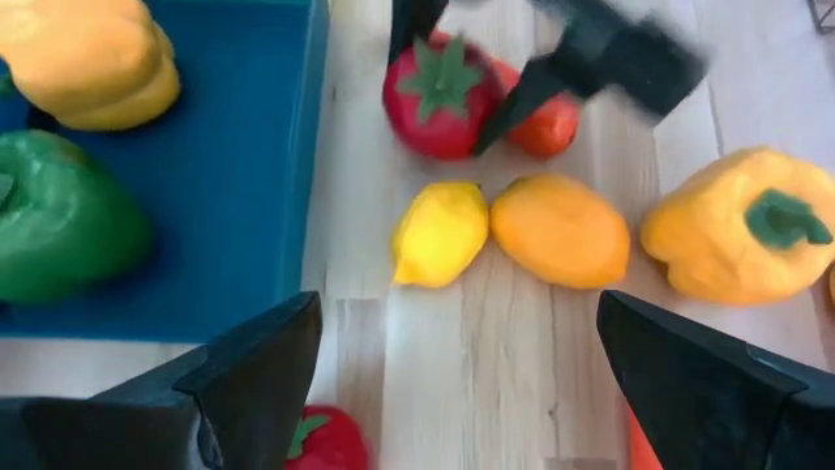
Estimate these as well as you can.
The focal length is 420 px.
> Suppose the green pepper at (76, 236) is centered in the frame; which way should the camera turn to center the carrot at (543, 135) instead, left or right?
Right
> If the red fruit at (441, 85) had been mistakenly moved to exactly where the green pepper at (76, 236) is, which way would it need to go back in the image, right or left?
Right
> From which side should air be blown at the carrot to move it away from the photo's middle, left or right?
Left
